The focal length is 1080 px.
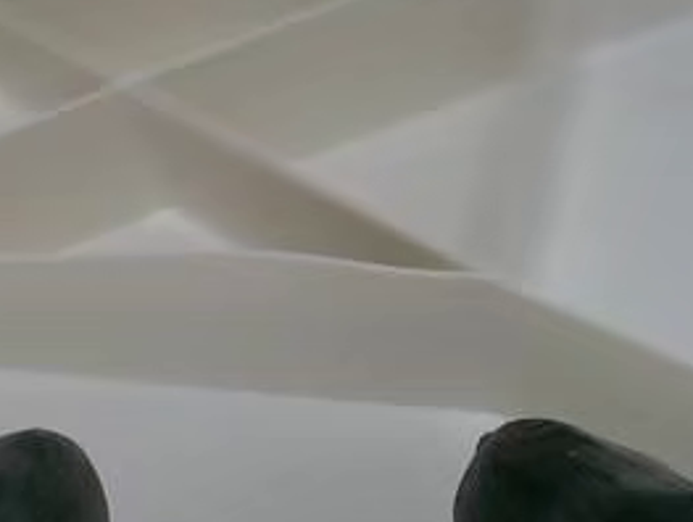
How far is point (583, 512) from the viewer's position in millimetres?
78

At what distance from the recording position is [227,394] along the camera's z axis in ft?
0.543

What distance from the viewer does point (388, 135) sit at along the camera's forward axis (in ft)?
0.673

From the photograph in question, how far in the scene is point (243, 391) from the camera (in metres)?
0.165

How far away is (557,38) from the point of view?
21.3 cm
